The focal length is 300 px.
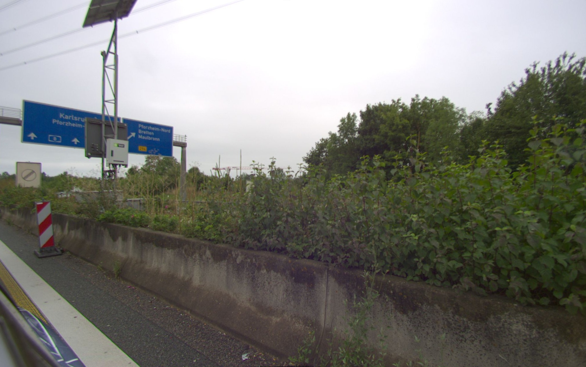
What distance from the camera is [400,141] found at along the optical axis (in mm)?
31126

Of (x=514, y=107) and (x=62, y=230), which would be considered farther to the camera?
(x=514, y=107)

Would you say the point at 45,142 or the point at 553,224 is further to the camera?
the point at 45,142

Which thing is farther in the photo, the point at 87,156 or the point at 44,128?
the point at 44,128

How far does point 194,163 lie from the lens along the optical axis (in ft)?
23.0

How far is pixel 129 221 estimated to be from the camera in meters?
5.47

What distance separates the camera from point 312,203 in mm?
3384

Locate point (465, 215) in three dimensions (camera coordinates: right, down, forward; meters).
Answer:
(1.19, 0.22, 2.05)

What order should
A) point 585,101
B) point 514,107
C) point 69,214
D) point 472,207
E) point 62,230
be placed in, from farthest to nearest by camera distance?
point 514,107 > point 585,101 > point 62,230 > point 69,214 > point 472,207

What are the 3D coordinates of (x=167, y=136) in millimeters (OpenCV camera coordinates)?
(-16808, -6162, 42374)

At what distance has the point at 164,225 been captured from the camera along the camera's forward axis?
5.15 metres

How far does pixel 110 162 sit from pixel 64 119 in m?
32.3

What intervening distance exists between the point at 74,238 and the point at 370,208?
7273 millimetres

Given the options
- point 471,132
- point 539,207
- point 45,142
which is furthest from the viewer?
point 45,142

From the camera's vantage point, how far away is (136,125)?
39.1 metres

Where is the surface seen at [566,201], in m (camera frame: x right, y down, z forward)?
(1.67, 0.11, 1.83)

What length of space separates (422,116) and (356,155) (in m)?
8.27

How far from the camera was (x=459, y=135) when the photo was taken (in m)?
26.9

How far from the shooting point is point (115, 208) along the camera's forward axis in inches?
241

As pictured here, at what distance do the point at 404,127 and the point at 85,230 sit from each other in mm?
29688

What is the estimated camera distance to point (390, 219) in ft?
10.4

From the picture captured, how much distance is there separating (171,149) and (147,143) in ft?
11.1

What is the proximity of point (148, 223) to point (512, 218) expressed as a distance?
5478 mm
